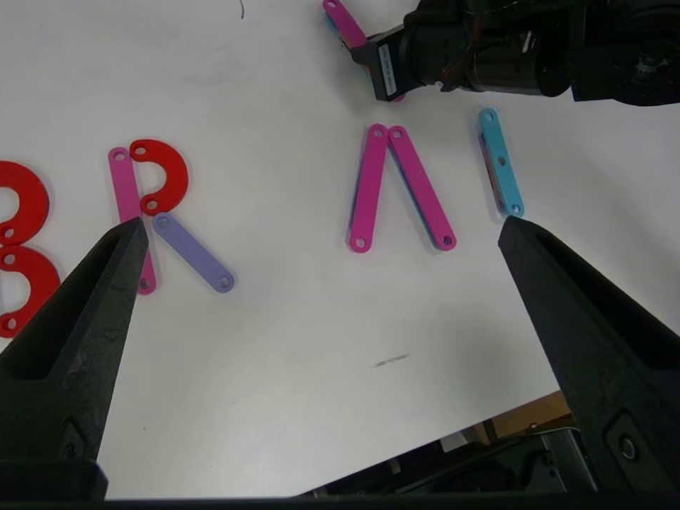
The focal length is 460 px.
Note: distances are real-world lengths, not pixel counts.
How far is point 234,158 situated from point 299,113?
8.1 centimetres

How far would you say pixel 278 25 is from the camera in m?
0.458

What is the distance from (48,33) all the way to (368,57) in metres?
0.290

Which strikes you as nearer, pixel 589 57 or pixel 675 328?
pixel 589 57

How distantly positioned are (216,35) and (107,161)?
167mm

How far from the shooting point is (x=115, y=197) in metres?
0.364

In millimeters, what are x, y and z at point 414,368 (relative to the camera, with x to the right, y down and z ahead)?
(64, 100, 410)

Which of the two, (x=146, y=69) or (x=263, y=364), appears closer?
(x=263, y=364)

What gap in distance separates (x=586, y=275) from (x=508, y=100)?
471 mm

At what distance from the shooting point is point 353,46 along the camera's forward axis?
439mm

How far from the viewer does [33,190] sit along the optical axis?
343 millimetres

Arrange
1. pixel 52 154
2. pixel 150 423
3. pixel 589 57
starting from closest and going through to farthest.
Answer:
pixel 589 57, pixel 150 423, pixel 52 154

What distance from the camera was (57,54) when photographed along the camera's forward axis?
0.382 m

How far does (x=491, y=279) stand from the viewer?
17.94 inches

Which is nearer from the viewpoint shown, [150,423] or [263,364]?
[150,423]

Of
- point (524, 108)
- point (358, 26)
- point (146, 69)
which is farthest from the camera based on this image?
point (524, 108)

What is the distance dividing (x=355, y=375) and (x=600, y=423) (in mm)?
311

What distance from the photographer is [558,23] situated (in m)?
0.295

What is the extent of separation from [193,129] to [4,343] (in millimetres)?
233

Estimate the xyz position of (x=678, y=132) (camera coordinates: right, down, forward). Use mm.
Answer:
(401, -146, 584)

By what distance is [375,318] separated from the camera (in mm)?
411

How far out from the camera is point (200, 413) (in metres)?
0.348

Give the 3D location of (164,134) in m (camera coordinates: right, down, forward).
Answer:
(-0.157, -0.108, 0.394)
